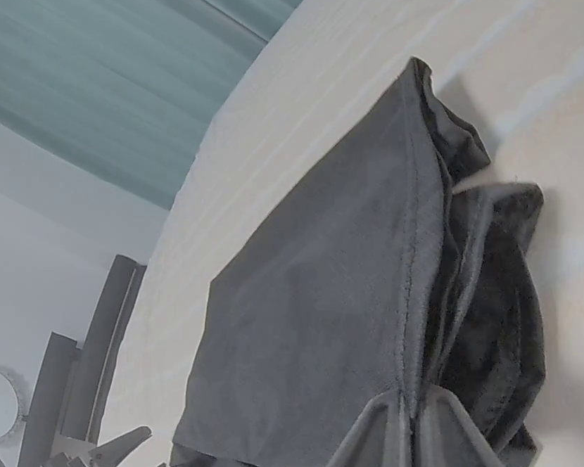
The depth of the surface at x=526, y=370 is 3.7 in.
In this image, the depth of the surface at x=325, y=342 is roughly 7.1 in.
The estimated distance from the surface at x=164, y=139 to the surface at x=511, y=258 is 96.5 in.
